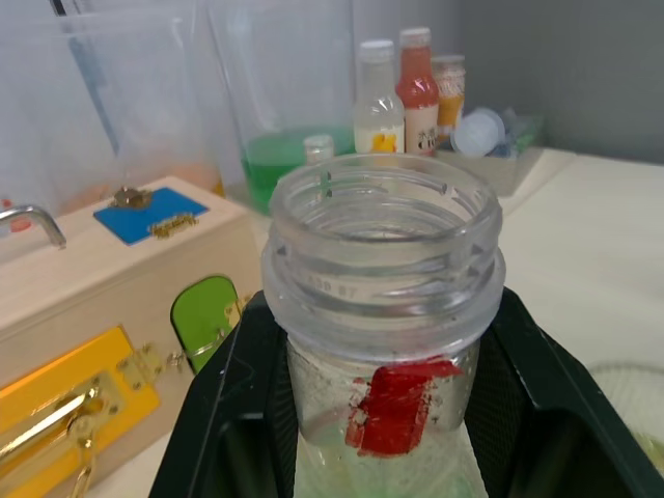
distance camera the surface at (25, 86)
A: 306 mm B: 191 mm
A
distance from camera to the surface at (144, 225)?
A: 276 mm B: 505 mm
A
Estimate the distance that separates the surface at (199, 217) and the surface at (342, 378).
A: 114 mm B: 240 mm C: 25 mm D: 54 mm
B
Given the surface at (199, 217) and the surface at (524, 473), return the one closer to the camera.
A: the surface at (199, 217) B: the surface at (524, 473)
B
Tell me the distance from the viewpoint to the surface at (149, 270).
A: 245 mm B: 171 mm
A
